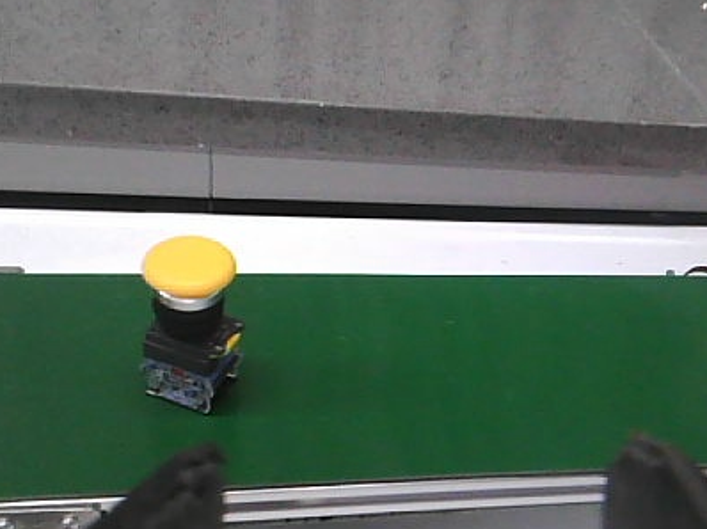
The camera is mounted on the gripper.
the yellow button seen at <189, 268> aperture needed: 3.8 cm
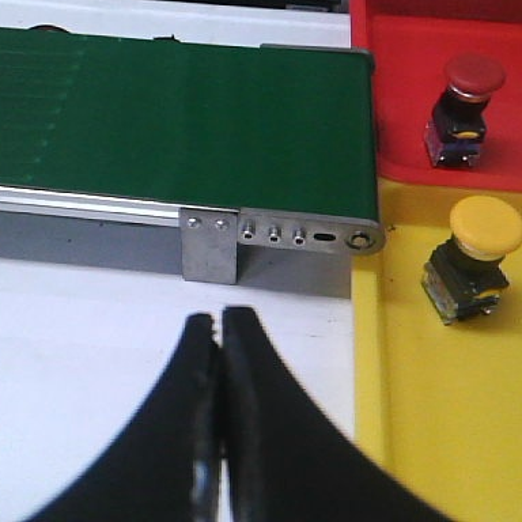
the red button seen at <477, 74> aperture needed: 3.6 cm
